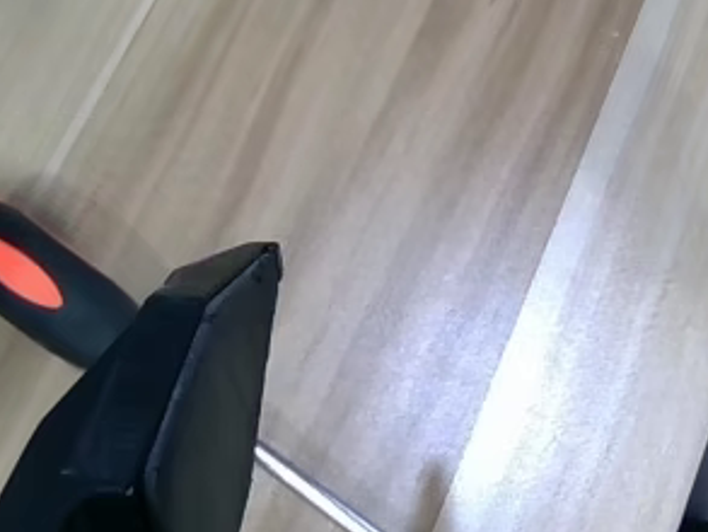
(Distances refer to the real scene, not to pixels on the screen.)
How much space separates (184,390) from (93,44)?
21.6 cm

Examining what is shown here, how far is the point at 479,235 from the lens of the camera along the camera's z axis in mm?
245

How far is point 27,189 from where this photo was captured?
0.916ft

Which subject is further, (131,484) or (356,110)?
(356,110)

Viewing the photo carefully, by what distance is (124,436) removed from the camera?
0.09 m

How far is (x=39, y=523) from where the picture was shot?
0.08 metres

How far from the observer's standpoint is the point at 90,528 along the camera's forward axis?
85 millimetres

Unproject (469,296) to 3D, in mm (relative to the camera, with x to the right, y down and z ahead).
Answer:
(29, 7, 241)

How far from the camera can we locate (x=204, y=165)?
269 millimetres

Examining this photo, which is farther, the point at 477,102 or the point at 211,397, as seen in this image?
the point at 477,102

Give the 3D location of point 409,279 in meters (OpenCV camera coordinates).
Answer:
(0.014, 0.003, 0.246)

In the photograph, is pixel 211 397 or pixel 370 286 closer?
pixel 211 397

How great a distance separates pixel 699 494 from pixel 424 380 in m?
0.60

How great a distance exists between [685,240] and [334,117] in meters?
0.10

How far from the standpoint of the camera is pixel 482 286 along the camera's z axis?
0.24 metres

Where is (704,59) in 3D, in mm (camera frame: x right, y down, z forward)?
(93, -56, 244)

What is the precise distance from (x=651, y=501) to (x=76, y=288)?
5.87 inches

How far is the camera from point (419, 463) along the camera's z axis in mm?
232

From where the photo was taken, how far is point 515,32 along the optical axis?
0.26m
